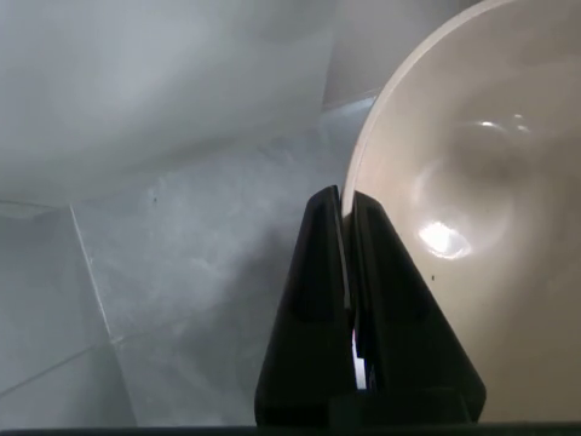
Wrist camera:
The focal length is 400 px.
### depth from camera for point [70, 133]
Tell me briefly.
That's 35.8 centimetres.

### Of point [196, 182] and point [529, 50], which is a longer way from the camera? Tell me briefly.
That's point [196, 182].

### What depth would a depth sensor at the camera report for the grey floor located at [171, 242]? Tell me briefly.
The camera is 66.4 centimetres from the grey floor located at [171, 242].

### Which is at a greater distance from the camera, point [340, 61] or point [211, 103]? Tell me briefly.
Point [340, 61].

